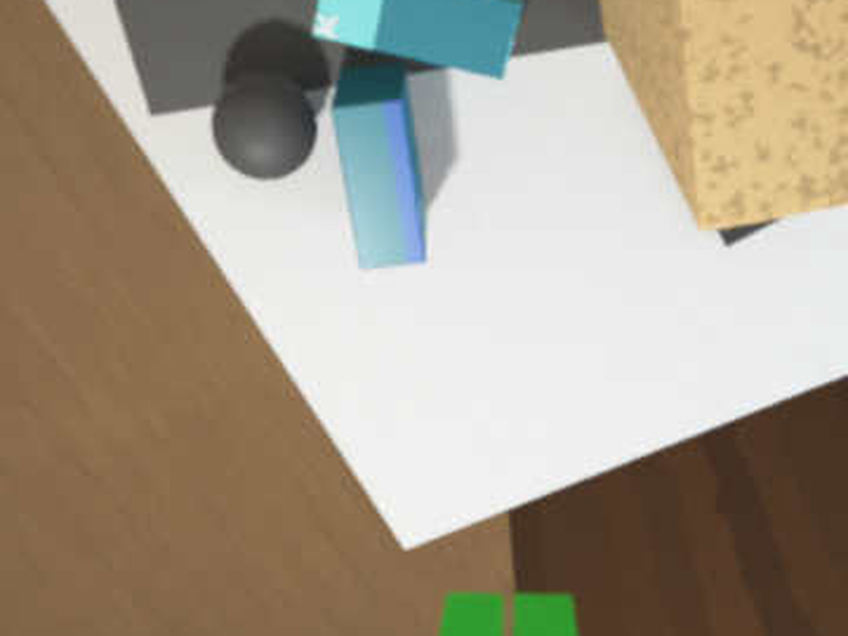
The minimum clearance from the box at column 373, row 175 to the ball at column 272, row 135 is 1.0 cm.
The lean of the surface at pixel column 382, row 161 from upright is 90°.
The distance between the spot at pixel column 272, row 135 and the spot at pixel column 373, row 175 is 4.0 cm.
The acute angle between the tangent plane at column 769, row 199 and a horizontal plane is 0°.
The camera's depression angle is 62°.
